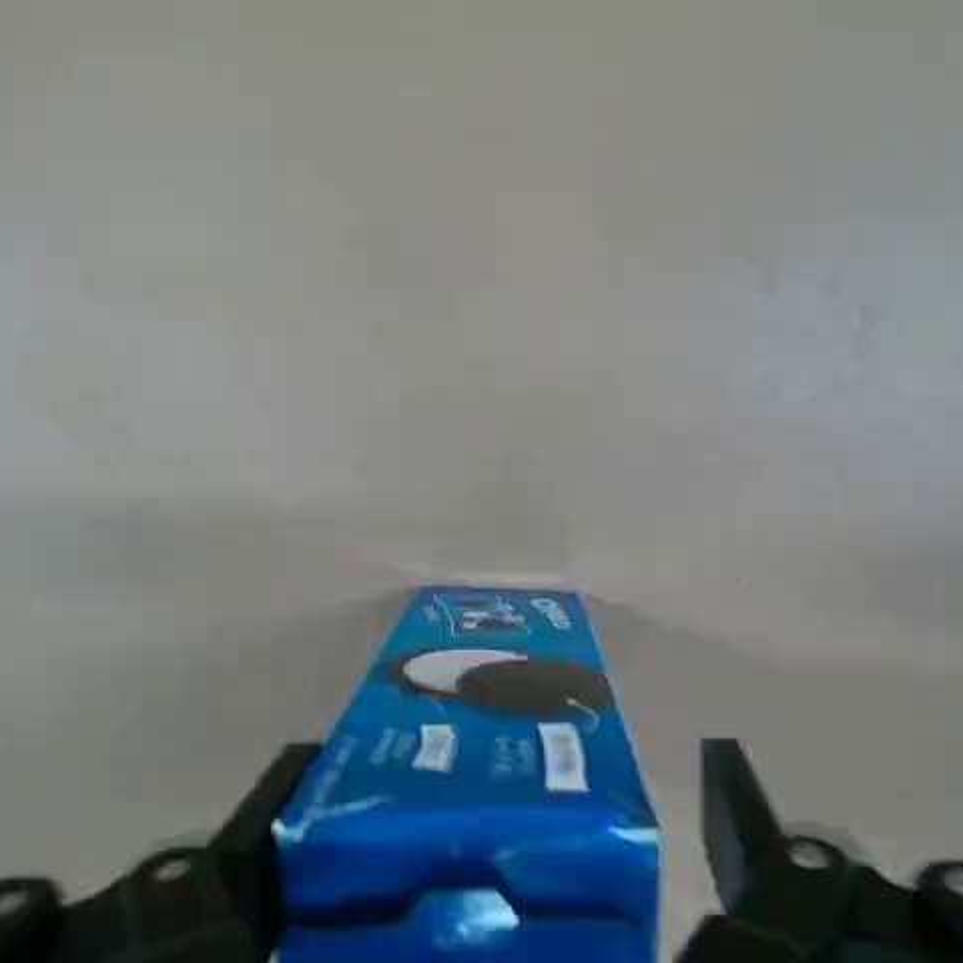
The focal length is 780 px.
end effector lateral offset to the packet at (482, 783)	Left by 0.2 inches
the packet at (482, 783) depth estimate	5.4 inches
